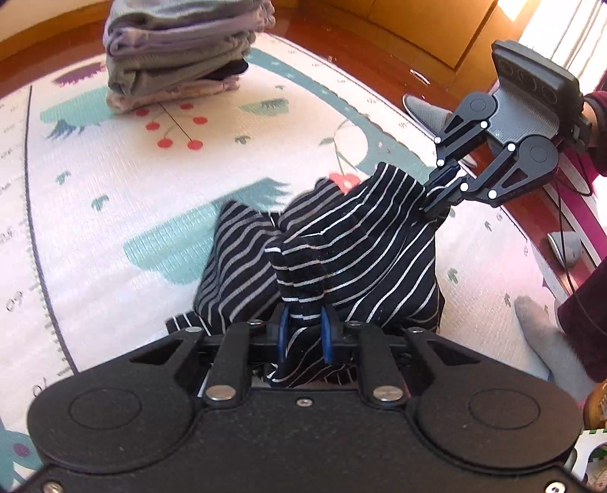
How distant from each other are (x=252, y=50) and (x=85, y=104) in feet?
1.507

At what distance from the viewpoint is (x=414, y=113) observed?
2.091 feet

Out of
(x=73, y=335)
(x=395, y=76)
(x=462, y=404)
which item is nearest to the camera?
(x=462, y=404)

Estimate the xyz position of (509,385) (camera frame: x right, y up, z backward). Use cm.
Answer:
(5.3, -3.7, -5.2)

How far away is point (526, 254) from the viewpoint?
1.539 ft

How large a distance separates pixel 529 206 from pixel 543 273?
0.260 m

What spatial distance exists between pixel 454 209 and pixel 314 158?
0.871 ft

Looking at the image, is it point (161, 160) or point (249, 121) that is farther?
point (249, 121)

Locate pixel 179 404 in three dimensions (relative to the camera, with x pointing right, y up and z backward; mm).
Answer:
(-29, -36, -52)

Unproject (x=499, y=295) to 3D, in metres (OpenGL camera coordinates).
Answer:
(0.311, -0.082, -0.371)

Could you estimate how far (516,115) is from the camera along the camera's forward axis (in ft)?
0.661

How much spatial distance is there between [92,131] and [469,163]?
784 millimetres

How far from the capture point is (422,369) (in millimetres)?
71

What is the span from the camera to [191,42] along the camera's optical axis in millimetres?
303

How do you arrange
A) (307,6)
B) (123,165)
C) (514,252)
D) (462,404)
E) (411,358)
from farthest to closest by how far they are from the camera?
(307,6)
(514,252)
(123,165)
(411,358)
(462,404)

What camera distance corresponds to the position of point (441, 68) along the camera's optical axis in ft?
3.187

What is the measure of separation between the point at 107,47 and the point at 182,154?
194 millimetres

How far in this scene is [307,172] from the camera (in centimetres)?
38.6

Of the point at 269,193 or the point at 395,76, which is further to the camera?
the point at 395,76

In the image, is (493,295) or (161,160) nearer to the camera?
(161,160)

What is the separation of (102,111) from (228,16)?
0.857 ft

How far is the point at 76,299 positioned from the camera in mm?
203

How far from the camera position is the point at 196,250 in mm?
275
